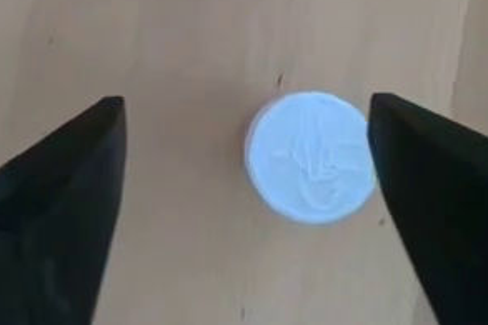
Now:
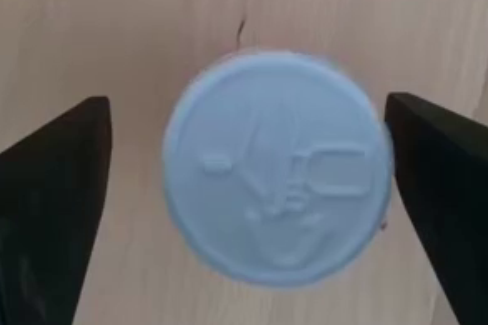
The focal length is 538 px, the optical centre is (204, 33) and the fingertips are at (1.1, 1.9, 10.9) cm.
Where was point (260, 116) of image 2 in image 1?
[304, 129]
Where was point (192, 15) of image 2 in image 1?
[244, 72]
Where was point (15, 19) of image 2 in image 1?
[121, 70]
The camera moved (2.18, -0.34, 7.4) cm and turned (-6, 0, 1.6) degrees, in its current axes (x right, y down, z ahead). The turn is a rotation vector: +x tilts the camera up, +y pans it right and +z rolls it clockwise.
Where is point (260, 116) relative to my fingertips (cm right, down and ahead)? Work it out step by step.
In image 1: (304, 129)
Lens distortion: small
Corrected for the turn = (304, 129) rotated by (6, 0, -1.6) degrees = (305, 69)
Shift in y = 69 - 116 = -47 px
Pixels from centre = 69 - 33 = 36 px
Depth = (focal length · move down - pixels from centre · move ahead) / shift = (538 · (-0.34) - 36 · 7.4) / (-47) = (-182.92 - 266.4) / (-47) = -449.32 / (-47) = 9.6 cm
Right of the camera = (x - centre x) · depth / focal length = (260 - 204) · 9.6 / 538 = 1.0 cm
Down from the camera = (y - centre y) · depth / focal length = (116 - 33) · 9.6 / 538 = 1.5 cm
Offset = (right, down, depth) - fingertips = (1.0, 1.5, 9.6) - (1.1, 1.9, 10.9) = (-0.1, -0.4, -1.3) cm
Between the fingers? yes
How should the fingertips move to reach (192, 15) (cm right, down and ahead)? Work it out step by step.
In image 1: (244, 72)
Lens distortion: small
Corrected for the turn = (244, 72) rotated by (6, 0, -1.6) degrees = (244, 14)
Shift in x = 244 - 192 = 52 px
Pixels from centre = 244 - 204 = 40 px
Depth = (focal length · move right - pixels from centre · move ahead) / shift = (538 · 2.18 - 40 · 7.4) / 52 = (1172.84 - 296) / 52 = 876.84 / 52 = 16.9 cm
Right of the camera = (x - centre x) · depth / focal length = (192 - 204) · 16.9 / 538 = -0.4 cm
Down from the camera = (y - centre y) · depth / focal length = (15 - 33) · 16.9 / 538 = -0.6 cm
Offset = (right, down, depth) - fingertips = (-0.4, -0.6, 16.9) - (1.1, 1.9, 10.9) = (-1.5, -2.5, 6.0) cm
Between the fingers? no
